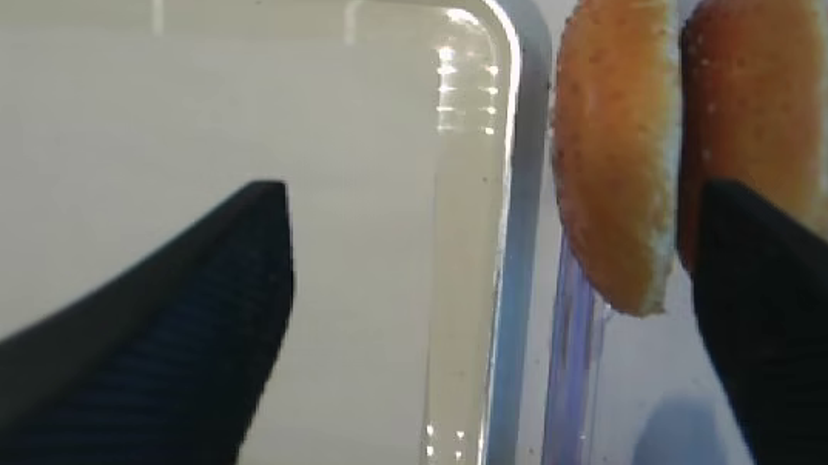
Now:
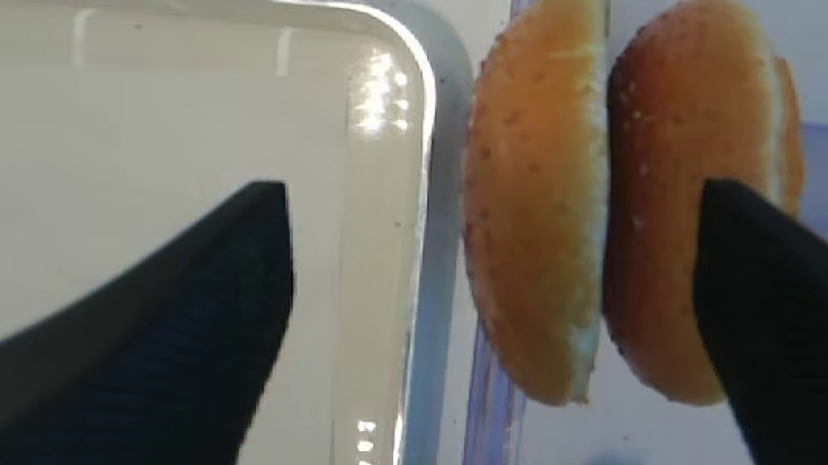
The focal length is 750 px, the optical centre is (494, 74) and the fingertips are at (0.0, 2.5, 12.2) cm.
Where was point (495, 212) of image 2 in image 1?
[583, 135]
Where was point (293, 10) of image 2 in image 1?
out of view
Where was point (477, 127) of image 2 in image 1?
[565, 68]
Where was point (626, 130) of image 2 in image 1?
[695, 75]
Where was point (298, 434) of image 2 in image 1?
[397, 363]
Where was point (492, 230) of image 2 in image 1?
[581, 150]
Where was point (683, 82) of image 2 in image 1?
[746, 32]
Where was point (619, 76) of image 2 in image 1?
[688, 33]
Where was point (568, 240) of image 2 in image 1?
[647, 156]
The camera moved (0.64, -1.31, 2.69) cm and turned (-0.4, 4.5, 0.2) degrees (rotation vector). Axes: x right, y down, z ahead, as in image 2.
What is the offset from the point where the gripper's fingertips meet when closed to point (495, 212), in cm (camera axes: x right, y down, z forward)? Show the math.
In image 1: (583, 135)
Lens distortion: small
Without the rotation = (583, 135) rotated by (0.4, -4.5, -0.2) degrees = (524, 129)
Disparity in y = 129 − 212 = -83 px
Pixels from centre = 129 − 74 = 55 px
Depth = (focal length × move down − pixels from centre × move ahead) / disparity = (750 × (-1.31) − 55 × 2.69) / (-83) = (-982.5 − 147.95) / (-83) = -1130.45 / (-83) = 13.6 cm
Right of the camera = (x − centre x) × depth / focal length = (495 − 494) × 13.6 / 750 = 0.0 cm
Down from the camera = (y − centre y) × depth / focal length = (212 − 74) × 13.6 / 750 = 2.5 cm
Offset = (right, down, depth) − fingertips = (0.0, 2.5, 13.6) − (0.0, 2.5, 12.2) = (0.0, 0.0, 1.4) cm
Between the fingers? maybe
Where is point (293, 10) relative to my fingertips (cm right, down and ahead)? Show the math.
In image 1: out of view, so can't triangulate
Estimated depth ≈ 24.0 cm
Right of the camera = (x − centre x) × depth / focal length = (293 − 494) × 24.0 / 750 = -6.4 cm
Down from the camera = (y − centre y) × depth / focal length = (10 − 74) × 24.0 / 750 = -2.0 cm
Offset = (right, down, depth) − fingertips = (-6.4, -2.0, 24.0) − (0.0, 2.5, 12.2) = (-6.4, -4.5, 11.8) cm
Between the fingers? no
